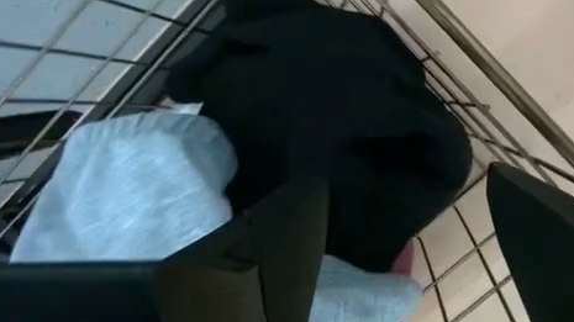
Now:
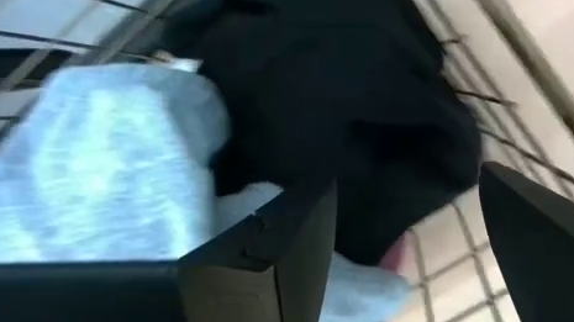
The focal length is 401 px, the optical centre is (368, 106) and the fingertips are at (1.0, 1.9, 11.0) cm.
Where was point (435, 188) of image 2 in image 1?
[432, 191]
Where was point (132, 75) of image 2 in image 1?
[144, 123]
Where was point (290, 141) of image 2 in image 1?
[295, 163]
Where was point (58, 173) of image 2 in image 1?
[92, 218]
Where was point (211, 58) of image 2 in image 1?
[211, 100]
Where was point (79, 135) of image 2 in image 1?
[107, 181]
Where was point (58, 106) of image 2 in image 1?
[81, 160]
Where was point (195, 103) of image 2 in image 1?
[205, 140]
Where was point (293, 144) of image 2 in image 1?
[297, 166]
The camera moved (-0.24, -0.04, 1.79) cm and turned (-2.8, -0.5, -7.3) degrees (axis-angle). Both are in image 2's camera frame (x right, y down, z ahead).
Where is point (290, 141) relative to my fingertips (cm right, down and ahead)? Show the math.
In image 1: (295, 163)
Lens distortion: small
Without the rotation = (295, 163) rotated by (2.8, 0.5, 7.3) degrees = (294, 134)
Shift in y = 134 - 141 = -7 px, too small to triangulate
Depth ~ 15.1 cm
Right of the camera = (x - centre x) * depth / focal length = (290 - 368) * 15.1 / 401 = -2.9 cm
Down from the camera = (y - centre y) * depth / focal length = (141 - 106) * 15.1 / 401 = 1.3 cm
Offset = (right, down, depth) - fingertips = (-2.9, 1.3, 15.1) - (1.0, 1.9, 11.0) = (-3.9, -0.6, 4.1) cm
If I closed now, would that point be between the fingertips? no
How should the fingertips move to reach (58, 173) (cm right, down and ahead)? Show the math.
In image 1: (92, 218)
Lens distortion: small
Without the rotation = (92, 218) rotated by (2.8, 0.5, 7.3) degrees = (89, 162)
Shift in x = 89 - 58 = 31 px
Pixels from centre = 89 - 368 = -279 px
Depth = (focal length * move right - pixels from centre * move ahead) / shift = (401 * (-0.24) - (-279) * 1.79) / 31 = (-96.24 - (-499.41)) / 31 = 403.17 / 31 = 13.0 cm
Right of the camera ~ -10.2 cm
Down from the camera ~ 2.2 cm
Offset = (right, down, depth) - fingertips = (-10.2, 2.2, 13.0) - (1.0, 1.9, 11.0) = (-11.2, 0.3, 2.0) cm
If I closed now, would that point be between the fingertips? no
